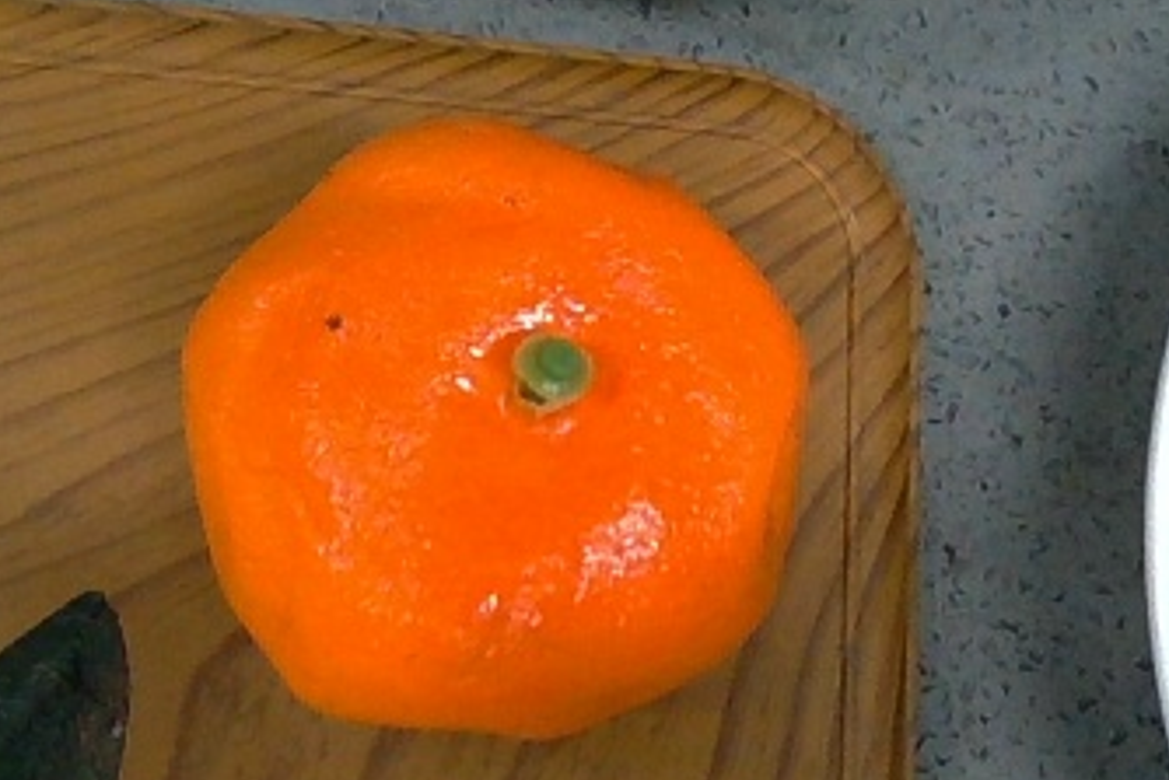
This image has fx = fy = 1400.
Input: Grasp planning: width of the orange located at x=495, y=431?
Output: about 66 mm
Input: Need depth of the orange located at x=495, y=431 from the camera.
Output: about 141 mm
